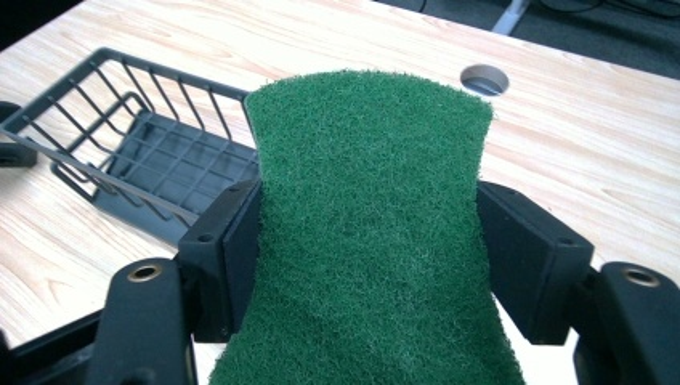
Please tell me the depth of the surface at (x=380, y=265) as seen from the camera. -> roughly 81 millimetres
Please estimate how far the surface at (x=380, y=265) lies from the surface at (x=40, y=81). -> roughly 505 millimetres
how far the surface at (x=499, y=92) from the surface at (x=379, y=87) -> roughly 321 millimetres
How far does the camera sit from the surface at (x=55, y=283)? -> roughly 272 millimetres
